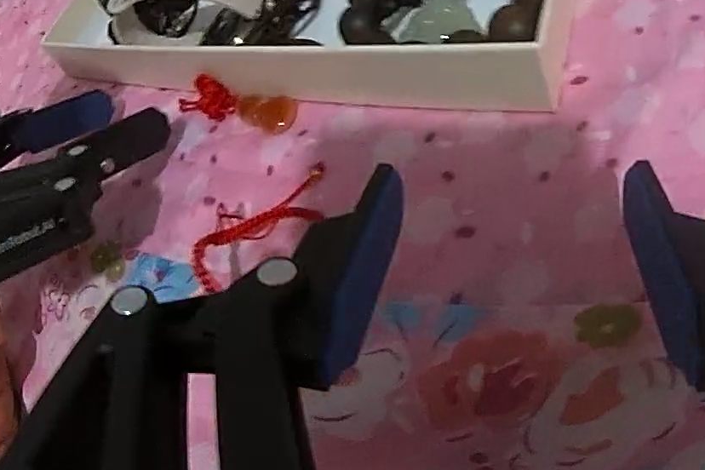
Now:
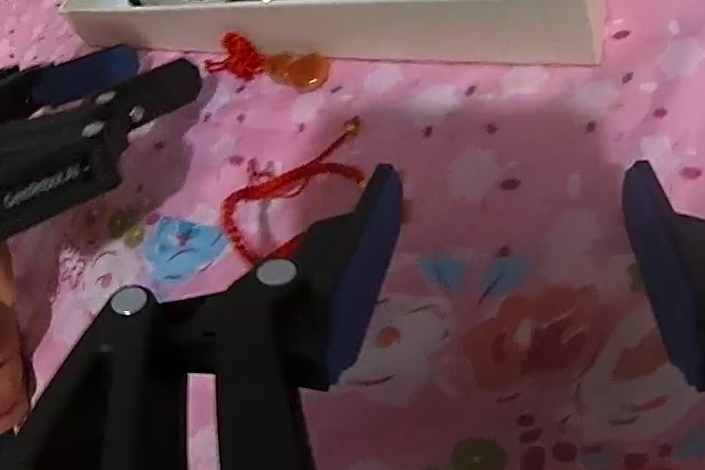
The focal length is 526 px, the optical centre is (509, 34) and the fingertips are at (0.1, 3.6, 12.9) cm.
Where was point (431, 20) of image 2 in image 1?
[391, 68]
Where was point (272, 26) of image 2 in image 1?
[242, 70]
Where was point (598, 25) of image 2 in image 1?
[555, 72]
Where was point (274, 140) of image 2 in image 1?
[244, 181]
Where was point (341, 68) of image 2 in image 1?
[308, 111]
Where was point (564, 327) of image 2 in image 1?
[514, 372]
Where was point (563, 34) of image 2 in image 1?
[518, 83]
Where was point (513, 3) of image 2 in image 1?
[467, 53]
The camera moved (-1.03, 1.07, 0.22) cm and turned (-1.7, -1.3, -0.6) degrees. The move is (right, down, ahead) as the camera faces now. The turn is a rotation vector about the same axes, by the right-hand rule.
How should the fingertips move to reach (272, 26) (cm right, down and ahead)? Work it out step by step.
In image 1: (242, 70)
Lens distortion: too large to triangulate
Depth by eye: about 18.9 cm
Right of the camera: about -9.2 cm
Down from the camera: about -0.3 cm
Offset = (right, down, depth) - fingertips = (-9.2, -0.3, 18.9) - (0.1, 3.6, 12.9) = (-9.3, -3.9, 6.0) cm
Between the fingers? no
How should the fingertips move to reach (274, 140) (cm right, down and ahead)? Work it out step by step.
In image 1: (244, 181)
Lens distortion: too large to triangulate
Depth by eye: about 17.5 cm
Right of the camera: about -8.5 cm
Down from the camera: about 3.8 cm
Offset = (right, down, depth) - fingertips = (-8.5, 3.8, 17.5) - (0.1, 3.6, 12.9) = (-8.6, 0.2, 4.6) cm
Between the fingers? no
